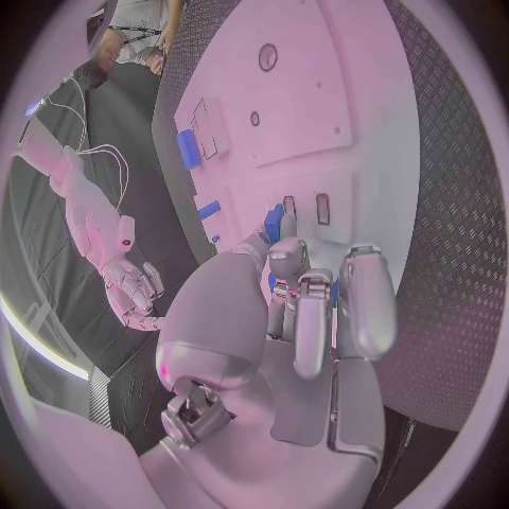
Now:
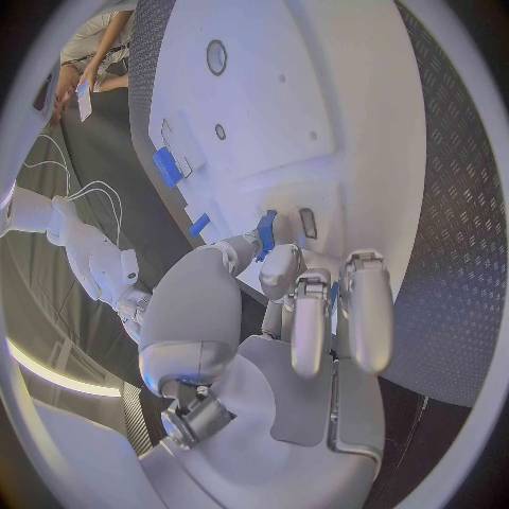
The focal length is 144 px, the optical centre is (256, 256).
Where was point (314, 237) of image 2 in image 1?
[326, 223]
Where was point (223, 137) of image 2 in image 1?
[256, 124]
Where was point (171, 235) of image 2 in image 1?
[168, 231]
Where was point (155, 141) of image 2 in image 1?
[179, 124]
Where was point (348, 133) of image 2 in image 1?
[363, 133]
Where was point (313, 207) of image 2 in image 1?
[329, 193]
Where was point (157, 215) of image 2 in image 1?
[158, 207]
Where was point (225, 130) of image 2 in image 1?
[260, 118]
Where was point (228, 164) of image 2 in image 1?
[254, 150]
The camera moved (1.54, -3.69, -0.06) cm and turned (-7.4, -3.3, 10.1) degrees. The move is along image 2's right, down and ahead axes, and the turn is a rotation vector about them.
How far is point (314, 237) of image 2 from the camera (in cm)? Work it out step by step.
Same point in image 1: (326, 223)
Lens distortion: too large to triangulate
Depth by eye ≈ 11.1 cm
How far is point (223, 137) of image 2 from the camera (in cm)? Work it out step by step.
Same point in image 1: (256, 124)
Lens distortion: too large to triangulate
Depth by eye ≈ 10.8 cm
